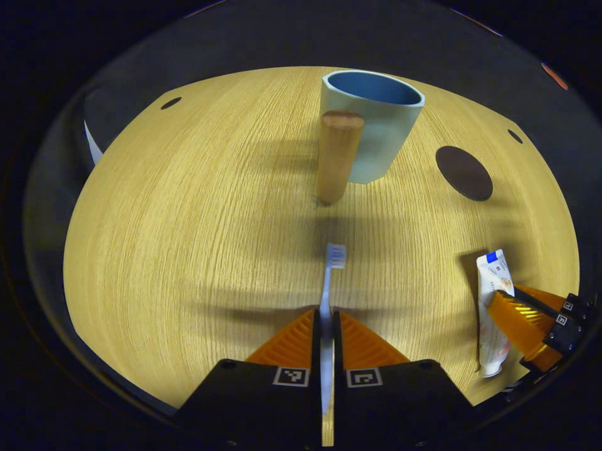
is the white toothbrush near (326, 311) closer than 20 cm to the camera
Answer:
Yes.
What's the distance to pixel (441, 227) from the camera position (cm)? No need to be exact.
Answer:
17 cm.
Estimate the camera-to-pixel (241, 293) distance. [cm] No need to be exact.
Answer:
17 cm.
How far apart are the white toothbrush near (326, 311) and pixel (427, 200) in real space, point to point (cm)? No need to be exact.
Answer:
17 cm.
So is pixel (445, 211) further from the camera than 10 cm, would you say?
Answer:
Yes.
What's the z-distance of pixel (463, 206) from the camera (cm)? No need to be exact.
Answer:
18 cm.
